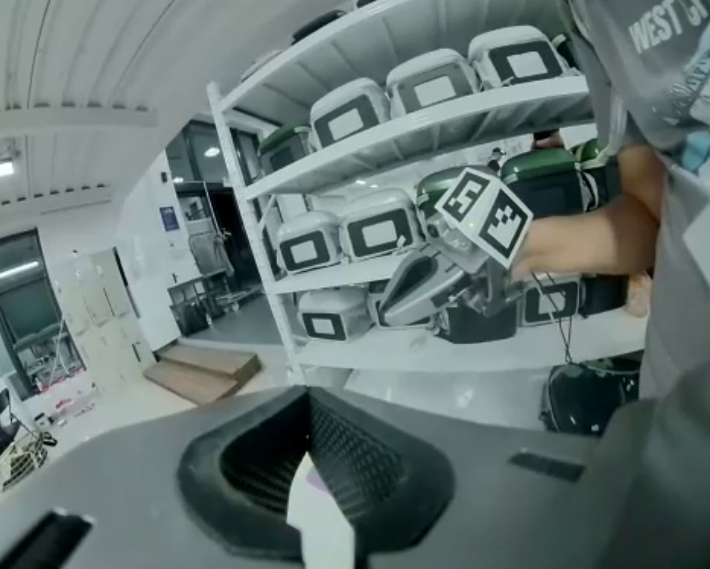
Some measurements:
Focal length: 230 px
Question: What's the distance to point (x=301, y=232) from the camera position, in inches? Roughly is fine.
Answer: 38 in.

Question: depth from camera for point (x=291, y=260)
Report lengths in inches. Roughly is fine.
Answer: 40 in.

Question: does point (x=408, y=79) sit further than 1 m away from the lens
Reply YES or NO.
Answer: NO.

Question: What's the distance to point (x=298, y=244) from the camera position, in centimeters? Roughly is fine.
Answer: 97 cm.

